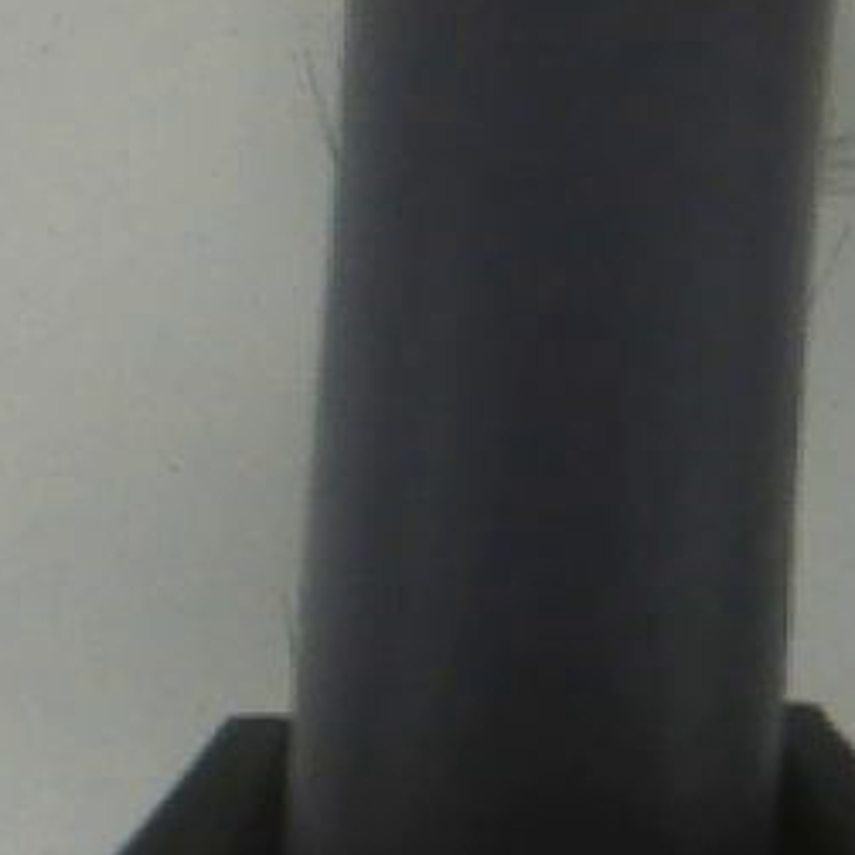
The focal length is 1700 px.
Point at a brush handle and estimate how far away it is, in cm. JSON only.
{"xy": [580, 315], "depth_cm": 9.3}
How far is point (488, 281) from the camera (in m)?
0.094
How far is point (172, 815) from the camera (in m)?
0.100
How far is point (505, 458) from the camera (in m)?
0.093
